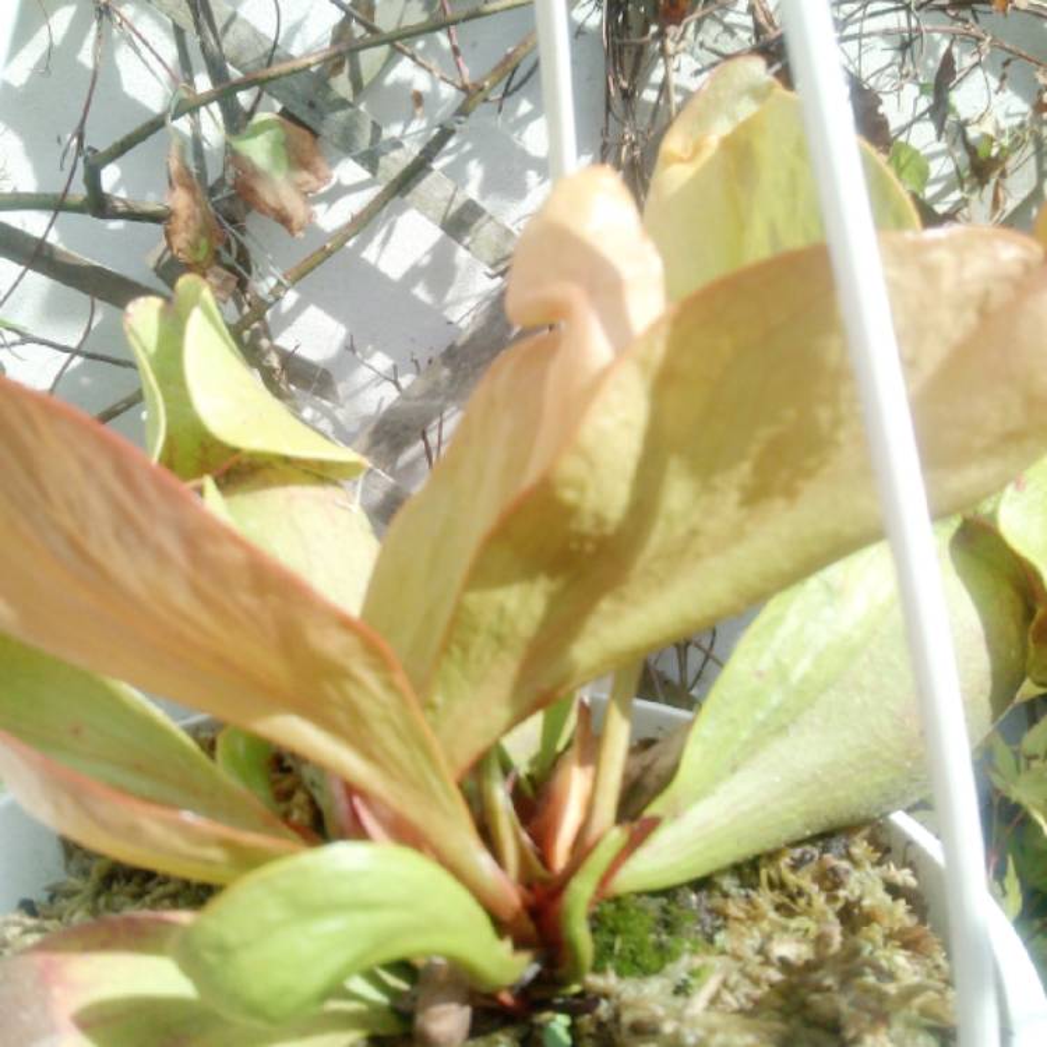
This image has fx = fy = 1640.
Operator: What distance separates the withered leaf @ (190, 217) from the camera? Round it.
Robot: approximately 26 inches
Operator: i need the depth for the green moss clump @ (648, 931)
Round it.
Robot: approximately 13 inches
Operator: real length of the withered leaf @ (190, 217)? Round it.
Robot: approximately 2 inches
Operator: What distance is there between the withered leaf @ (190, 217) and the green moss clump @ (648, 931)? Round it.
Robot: approximately 16 inches
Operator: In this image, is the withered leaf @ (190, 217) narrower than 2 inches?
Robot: yes
